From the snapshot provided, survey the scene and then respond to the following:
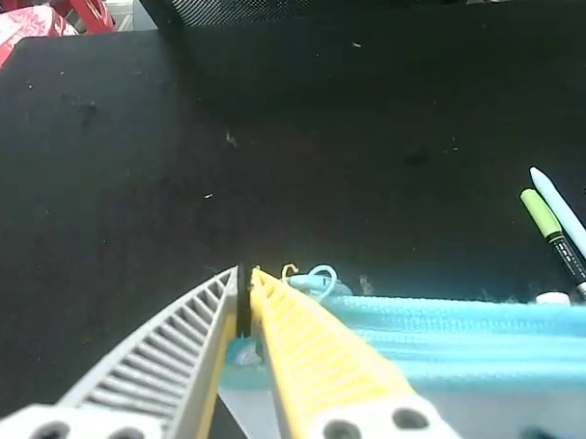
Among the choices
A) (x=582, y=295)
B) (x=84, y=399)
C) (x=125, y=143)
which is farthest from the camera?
(x=125, y=143)

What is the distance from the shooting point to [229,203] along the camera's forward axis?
1.170 feet

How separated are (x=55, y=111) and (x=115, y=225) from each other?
6.05 inches

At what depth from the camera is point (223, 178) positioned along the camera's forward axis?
0.37 metres

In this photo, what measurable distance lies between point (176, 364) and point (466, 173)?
0.954 feet

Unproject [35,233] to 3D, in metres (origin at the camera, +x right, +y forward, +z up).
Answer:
(-0.223, 0.379, -0.013)

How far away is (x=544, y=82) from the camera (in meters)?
0.35

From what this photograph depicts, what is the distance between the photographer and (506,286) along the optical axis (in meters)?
0.29

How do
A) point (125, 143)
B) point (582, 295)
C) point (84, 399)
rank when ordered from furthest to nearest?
point (125, 143) → point (582, 295) → point (84, 399)

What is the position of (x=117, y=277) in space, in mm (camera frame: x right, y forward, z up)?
(-140, 349, -46)

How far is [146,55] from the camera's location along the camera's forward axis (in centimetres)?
43.6

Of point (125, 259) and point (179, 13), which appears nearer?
point (125, 259)

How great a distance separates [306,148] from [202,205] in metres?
0.10

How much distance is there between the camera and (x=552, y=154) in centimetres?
32.4

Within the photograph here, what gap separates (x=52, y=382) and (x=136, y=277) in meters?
0.10

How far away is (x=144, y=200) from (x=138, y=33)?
0.20m

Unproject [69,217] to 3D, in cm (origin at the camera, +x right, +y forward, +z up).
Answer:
(-19.3, 37.9, 0.2)

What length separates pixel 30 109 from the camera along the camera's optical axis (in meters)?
0.44

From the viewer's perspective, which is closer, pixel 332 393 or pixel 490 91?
pixel 332 393

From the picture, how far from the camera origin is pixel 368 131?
1.176ft

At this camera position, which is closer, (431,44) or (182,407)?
(182,407)

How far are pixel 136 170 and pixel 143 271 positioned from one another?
0.311ft

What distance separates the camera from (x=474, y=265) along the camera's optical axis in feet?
1.00
